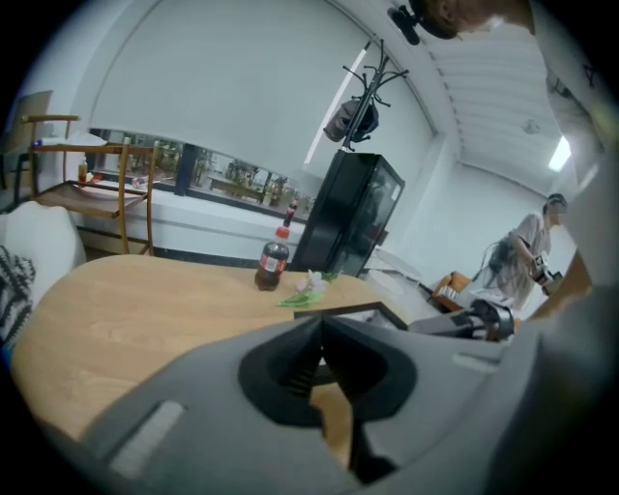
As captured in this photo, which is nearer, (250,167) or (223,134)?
(223,134)

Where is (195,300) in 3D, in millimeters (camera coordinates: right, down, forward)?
(-224, 106, 225)

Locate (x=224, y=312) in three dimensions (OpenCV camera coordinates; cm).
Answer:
(-16.6, 12.7, 23.5)

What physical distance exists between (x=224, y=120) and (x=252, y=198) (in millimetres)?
619

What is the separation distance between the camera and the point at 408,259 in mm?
2618

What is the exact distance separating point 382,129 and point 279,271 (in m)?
1.688

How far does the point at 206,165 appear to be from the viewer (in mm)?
846

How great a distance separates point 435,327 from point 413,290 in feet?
8.633

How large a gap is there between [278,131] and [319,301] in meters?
1.087

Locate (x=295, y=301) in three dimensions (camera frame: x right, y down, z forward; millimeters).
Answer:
(-42, 131, 324)

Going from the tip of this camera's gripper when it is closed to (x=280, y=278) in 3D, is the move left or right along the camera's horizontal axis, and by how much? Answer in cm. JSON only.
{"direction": "left", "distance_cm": 10.2}

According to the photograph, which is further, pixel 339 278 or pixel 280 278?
pixel 339 278

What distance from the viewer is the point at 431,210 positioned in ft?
7.146

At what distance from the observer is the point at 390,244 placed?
215.5 centimetres

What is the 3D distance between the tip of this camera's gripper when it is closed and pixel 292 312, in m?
0.228

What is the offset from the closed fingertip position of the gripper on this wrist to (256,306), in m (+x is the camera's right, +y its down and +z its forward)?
(-0.127, 0.078, 0.173)

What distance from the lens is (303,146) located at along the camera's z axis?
98.4 cm

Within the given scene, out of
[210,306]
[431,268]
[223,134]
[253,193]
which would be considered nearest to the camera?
[210,306]

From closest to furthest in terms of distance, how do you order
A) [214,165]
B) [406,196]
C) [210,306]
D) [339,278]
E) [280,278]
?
1. [210,306]
2. [280,278]
3. [339,278]
4. [214,165]
5. [406,196]

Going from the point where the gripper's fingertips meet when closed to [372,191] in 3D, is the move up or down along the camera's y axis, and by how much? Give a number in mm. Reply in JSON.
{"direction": "up", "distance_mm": 348}

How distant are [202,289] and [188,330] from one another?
10.0cm

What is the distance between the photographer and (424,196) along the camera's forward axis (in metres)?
1.815

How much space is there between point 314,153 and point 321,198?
0.586 meters

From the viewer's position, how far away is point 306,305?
1.093 feet

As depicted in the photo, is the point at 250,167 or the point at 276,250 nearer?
the point at 276,250

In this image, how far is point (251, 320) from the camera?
0.248 m

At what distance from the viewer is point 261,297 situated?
1.029 feet
